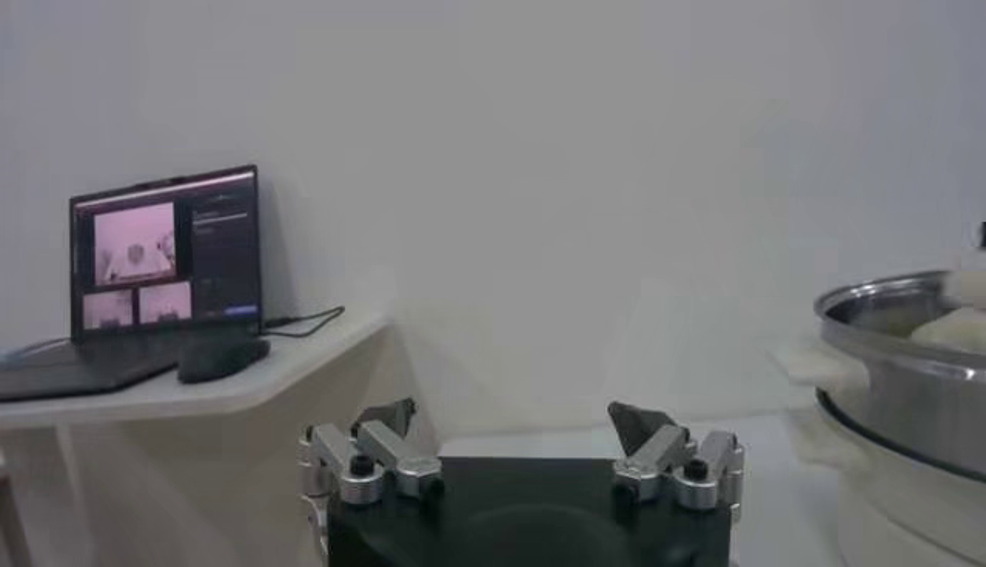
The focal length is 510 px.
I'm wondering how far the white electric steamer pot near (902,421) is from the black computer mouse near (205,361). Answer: Going straight from the black computer mouse near (205,361) to the white electric steamer pot near (902,421) covers 59.3cm.
